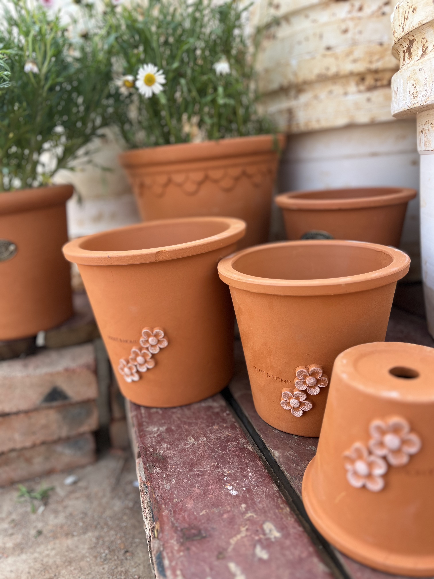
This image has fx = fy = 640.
Operator: I'd like the real length of the pot rim @ <315, 284>, please.
Robot: 5.5 inches
Operator: Please report the distance between the lens and the pot rim @ <315, 284>.
Robot: 18.1 inches
Operator: Give me the depth of the flower appliqué on pot @ <381, 452>.
Robot: 15.7 inches
Operator: Tell me how wide the small terracotta pot @ <307, 318> is.
Robot: 5.9 inches
